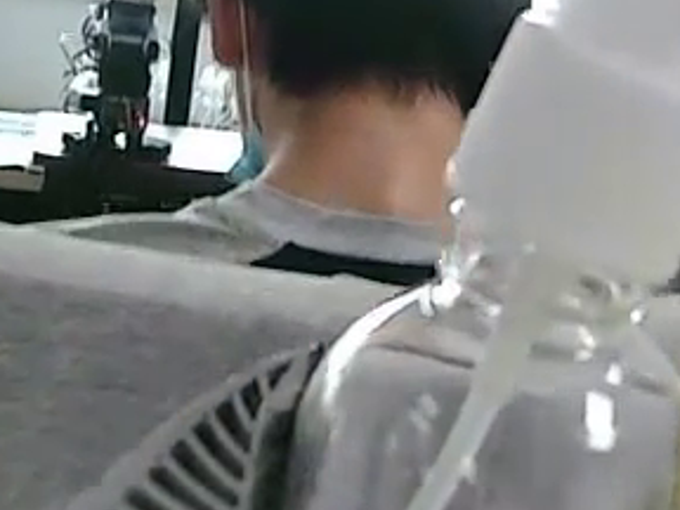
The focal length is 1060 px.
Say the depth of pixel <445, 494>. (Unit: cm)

10 cm

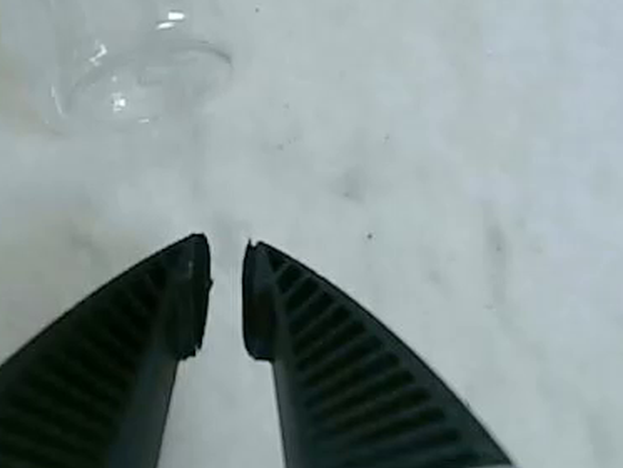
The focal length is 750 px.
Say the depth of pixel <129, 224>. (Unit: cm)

16 cm

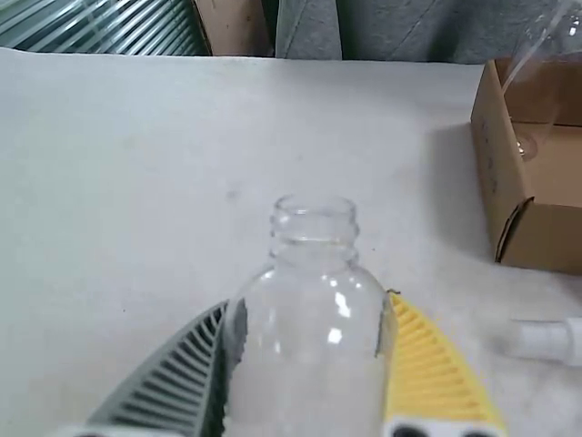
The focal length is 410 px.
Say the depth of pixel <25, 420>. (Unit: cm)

22 cm

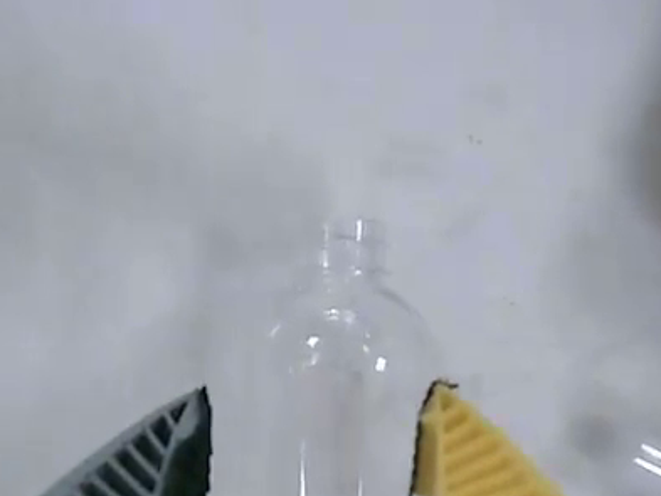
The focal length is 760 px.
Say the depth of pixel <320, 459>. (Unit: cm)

19 cm

